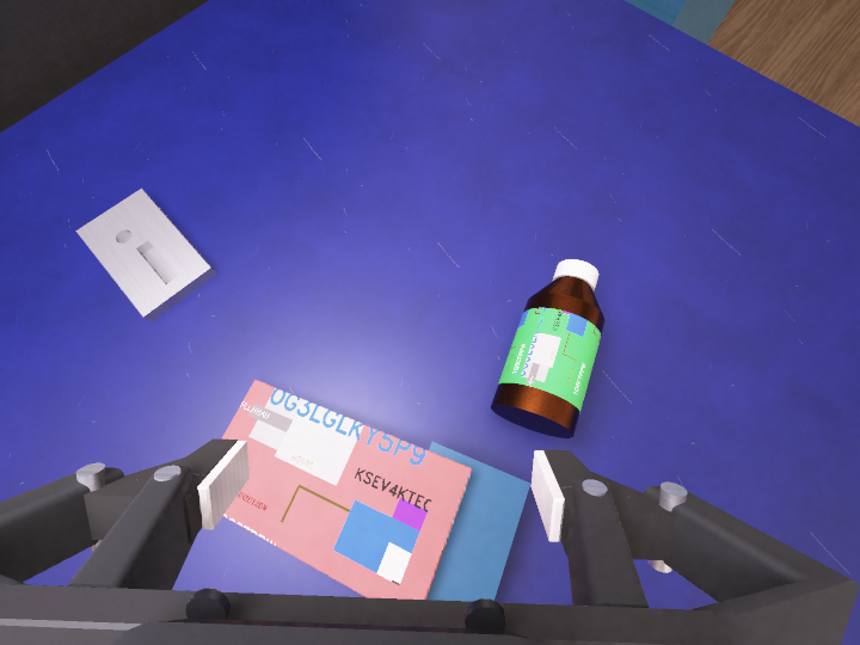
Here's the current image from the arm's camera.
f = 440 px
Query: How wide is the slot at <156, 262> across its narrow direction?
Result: 11 mm
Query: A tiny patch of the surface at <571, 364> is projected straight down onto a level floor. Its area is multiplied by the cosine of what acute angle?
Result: 20 deg
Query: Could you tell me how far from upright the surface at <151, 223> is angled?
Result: 90 deg
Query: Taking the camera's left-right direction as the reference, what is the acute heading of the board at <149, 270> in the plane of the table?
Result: 46 deg
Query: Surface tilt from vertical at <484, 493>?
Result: 90 deg
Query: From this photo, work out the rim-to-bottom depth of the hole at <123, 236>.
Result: 9 mm
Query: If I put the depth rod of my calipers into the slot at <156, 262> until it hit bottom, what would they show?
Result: 9 mm
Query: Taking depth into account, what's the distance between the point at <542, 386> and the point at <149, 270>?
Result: 305 mm
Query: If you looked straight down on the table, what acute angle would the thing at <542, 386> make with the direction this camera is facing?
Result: 21 deg
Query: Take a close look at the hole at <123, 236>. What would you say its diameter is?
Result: 12 mm
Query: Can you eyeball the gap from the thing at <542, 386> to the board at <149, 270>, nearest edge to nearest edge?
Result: 236 mm
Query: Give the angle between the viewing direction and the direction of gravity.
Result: 20 deg
